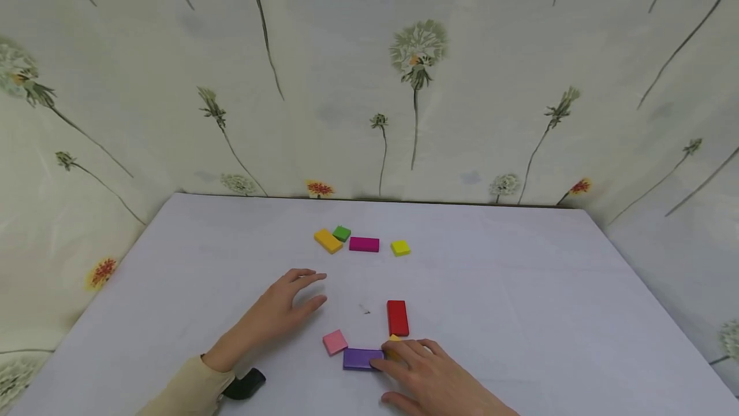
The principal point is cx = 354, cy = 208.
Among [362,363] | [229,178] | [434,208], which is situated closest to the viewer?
[362,363]

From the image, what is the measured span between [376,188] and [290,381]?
0.44 meters

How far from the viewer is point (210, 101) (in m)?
0.48

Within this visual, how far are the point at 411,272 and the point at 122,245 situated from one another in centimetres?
54.8

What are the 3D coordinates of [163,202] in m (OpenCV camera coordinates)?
(-0.428, -0.016, 0.639)

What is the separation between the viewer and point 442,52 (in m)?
0.42

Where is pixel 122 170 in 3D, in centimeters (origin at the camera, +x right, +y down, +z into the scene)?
(-45.2, -8.3, 55.4)

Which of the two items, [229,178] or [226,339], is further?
[229,178]

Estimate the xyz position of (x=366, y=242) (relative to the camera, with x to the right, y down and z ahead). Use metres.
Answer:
(0.023, 0.075, 0.582)

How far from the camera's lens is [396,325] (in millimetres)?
462

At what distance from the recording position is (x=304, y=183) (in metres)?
0.65

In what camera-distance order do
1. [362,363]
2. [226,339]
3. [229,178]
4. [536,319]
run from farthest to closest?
[229,178] > [536,319] > [362,363] > [226,339]

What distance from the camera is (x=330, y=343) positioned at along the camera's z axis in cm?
44.0

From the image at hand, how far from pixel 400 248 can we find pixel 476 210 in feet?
0.86

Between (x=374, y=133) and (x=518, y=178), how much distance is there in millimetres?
354

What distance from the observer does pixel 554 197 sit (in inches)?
26.79

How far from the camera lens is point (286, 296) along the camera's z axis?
0.41 meters

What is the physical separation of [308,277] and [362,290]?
0.11m

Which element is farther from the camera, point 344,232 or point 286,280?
point 344,232

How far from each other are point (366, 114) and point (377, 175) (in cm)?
16.5

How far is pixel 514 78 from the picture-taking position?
0.46 m

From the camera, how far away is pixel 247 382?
0.39 meters

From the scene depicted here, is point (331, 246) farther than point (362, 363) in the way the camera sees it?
Yes
